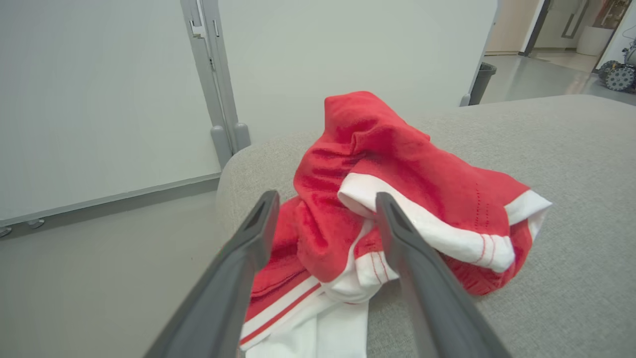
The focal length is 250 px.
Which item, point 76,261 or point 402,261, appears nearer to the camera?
point 402,261

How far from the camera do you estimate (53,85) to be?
0.513m

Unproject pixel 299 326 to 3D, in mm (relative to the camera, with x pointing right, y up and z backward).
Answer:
(-13, -103, -167)

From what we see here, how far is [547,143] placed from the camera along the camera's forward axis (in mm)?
374

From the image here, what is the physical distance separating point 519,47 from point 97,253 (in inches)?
180.07

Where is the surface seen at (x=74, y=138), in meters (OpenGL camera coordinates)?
(-0.606, 0.100, -0.584)

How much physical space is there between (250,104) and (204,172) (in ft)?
0.864

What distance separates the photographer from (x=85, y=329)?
0.476 m

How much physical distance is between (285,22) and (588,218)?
2.293 ft

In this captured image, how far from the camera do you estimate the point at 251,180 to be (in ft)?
1.092

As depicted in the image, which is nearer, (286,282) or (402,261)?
(402,261)

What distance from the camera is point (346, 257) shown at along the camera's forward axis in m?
0.152

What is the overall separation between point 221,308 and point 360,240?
0.371 ft

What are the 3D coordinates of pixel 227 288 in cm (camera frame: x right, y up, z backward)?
(-2.4, -2.9, -6.4)

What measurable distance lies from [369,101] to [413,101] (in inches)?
33.11

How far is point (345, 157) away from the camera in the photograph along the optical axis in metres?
0.194

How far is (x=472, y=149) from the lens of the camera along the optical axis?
356 millimetres

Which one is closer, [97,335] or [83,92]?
[97,335]

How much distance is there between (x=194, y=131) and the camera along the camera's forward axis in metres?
0.694

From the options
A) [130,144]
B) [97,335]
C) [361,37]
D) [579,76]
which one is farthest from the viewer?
[579,76]

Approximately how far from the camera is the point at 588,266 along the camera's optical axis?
20.1 centimetres

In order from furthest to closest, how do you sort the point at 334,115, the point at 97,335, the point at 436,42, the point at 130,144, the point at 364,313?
the point at 436,42 > the point at 130,144 > the point at 97,335 > the point at 334,115 > the point at 364,313

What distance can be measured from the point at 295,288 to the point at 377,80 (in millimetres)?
800
